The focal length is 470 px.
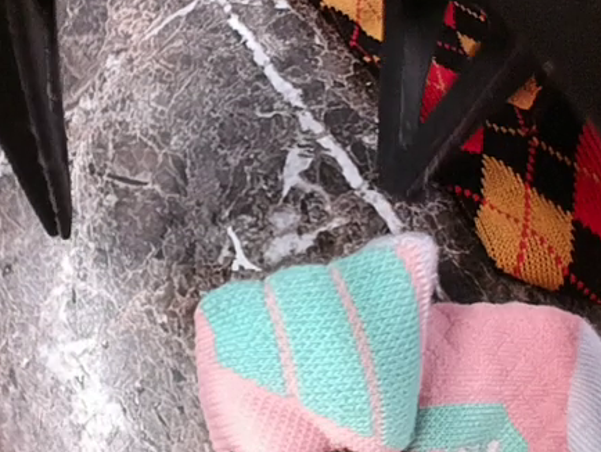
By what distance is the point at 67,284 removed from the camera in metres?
0.14

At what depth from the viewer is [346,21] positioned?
0.18 meters

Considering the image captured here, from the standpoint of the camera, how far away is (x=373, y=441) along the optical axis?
86 millimetres

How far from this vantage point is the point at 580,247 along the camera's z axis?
0.410 ft

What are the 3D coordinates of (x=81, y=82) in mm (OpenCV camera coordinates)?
(-94, -62, 183)

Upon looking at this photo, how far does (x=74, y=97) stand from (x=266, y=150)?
0.09 meters

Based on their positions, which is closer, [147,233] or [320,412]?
[320,412]

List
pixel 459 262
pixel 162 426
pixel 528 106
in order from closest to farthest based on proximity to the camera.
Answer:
1. pixel 162 426
2. pixel 459 262
3. pixel 528 106

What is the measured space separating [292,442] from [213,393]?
0.060 ft

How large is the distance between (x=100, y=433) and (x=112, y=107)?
122 millimetres

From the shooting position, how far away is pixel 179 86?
180 millimetres

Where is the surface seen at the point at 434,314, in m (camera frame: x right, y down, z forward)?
(0.037, 0.024, 0.125)

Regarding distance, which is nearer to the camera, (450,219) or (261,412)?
(261,412)

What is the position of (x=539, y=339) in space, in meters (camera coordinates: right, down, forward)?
(0.065, 0.030, 0.115)

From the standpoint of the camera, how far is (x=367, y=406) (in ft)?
0.28

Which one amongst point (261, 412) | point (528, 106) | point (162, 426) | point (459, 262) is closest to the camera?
point (261, 412)

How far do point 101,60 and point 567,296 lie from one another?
8.11 inches

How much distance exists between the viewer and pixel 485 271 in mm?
142

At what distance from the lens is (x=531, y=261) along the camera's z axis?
127 mm

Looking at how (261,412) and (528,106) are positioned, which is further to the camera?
(528,106)

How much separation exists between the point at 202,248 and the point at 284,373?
70 mm

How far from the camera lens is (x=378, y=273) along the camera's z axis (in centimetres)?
9.0

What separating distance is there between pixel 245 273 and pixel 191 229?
0.078 ft
